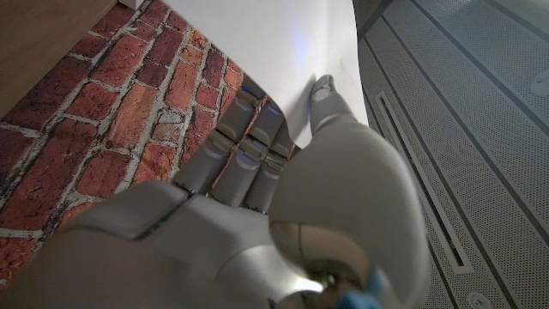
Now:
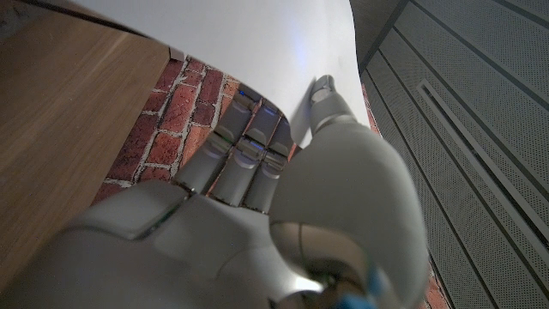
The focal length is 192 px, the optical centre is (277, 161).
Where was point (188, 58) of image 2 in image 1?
[142, 8]
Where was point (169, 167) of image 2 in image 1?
[97, 124]
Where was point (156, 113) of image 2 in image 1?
[89, 60]
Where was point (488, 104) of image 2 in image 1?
[427, 121]
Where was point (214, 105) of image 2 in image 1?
[167, 67]
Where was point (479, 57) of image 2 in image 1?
[426, 80]
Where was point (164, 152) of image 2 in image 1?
[92, 105]
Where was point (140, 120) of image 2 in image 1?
[64, 62]
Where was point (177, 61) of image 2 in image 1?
[128, 8]
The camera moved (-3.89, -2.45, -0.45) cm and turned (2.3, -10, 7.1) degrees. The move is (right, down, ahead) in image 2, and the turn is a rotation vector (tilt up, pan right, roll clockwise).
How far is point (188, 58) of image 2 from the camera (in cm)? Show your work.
Match in image 1: (142, 8)
Lens distortion: small, but non-square pixels can throw off triangulation
Depth by eye ≈ 68.8 cm
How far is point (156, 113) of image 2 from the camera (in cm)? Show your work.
Match in image 1: (89, 60)
Lens distortion: small, but non-square pixels can throw off triangulation
Depth by eye ≈ 50.5 cm
